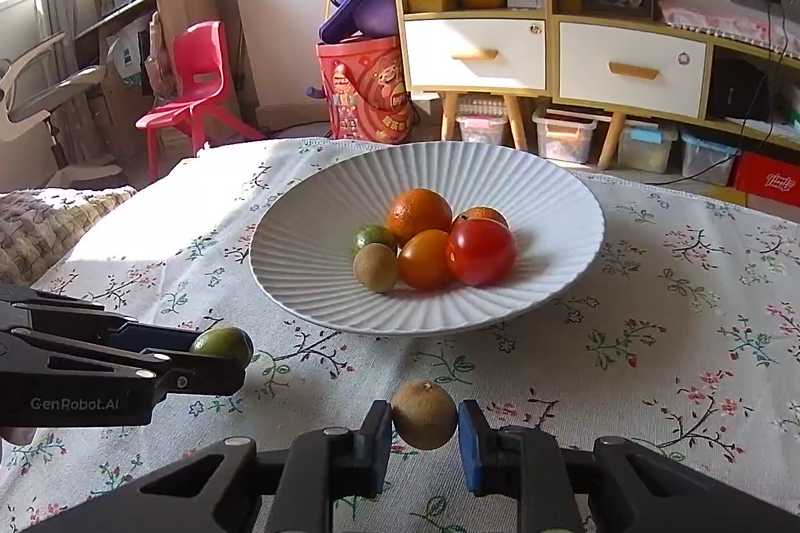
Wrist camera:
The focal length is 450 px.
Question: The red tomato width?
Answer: 3.6 cm

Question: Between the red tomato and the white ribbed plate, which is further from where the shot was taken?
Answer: the white ribbed plate

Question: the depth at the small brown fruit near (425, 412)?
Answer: 12.7 cm

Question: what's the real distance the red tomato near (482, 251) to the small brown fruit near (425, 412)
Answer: 11.7 cm

